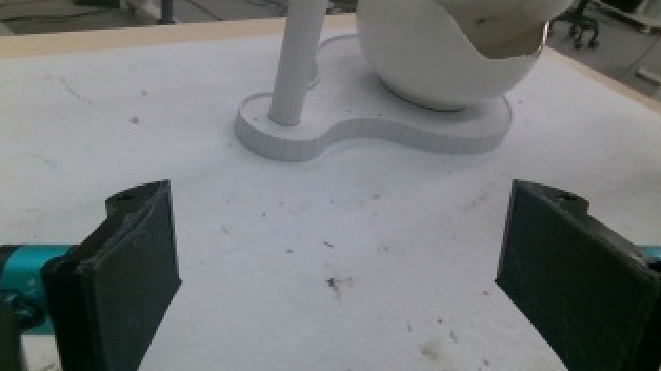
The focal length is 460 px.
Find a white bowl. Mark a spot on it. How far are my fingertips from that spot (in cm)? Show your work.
Where the fingertips would meet: pixel (338, 234), depth ≈ 11.4 cm
White bowl: pixel (422, 53), depth ≈ 29.8 cm
Forward = object depth - fingertip depth = 29.8 - 11.4 = 18.4 cm
Right of the fingertips ≈ 7.1 cm
Down from the fingertips ≈ -10.6 cm
Total distance = √(forward² + right² + down²) = √(18.4² + 7.1² + (-10.6)²) = 22.4 cm
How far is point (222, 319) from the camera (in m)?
0.185
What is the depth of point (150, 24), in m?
1.837
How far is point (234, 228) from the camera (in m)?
0.225
